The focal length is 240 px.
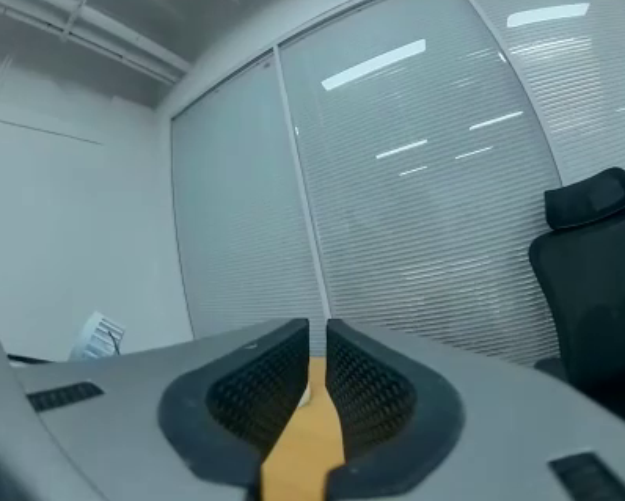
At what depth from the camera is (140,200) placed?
5.349ft

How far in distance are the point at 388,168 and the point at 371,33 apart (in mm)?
758

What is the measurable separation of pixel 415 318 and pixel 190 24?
2998 mm

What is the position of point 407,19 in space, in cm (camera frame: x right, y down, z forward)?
(48.2, -113.6, 79.1)

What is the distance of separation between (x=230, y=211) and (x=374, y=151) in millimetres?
910

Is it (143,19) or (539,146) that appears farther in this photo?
(143,19)

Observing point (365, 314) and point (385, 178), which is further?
point (365, 314)

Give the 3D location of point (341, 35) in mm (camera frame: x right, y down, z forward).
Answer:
(153, -1155, 957)

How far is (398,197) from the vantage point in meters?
0.951

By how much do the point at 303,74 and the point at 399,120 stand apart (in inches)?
24.53

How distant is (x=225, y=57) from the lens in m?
1.343

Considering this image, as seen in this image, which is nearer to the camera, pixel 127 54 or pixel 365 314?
pixel 365 314

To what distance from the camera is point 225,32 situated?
1.336 m

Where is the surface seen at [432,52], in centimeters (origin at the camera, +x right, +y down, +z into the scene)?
(56.0, -88.6, 77.7)

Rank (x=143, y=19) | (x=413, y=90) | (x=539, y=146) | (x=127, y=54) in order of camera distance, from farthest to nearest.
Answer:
(x=143, y=19), (x=127, y=54), (x=413, y=90), (x=539, y=146)

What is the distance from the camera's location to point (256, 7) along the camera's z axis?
1.185 metres

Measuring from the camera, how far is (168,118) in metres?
1.683

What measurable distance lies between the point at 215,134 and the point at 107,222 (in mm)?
1012

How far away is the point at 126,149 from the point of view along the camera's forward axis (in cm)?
156.3

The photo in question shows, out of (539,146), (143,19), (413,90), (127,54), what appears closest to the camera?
(539,146)

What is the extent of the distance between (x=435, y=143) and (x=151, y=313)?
2.017m

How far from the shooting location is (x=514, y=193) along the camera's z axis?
0.735 meters

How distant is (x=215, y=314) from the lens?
1529 millimetres
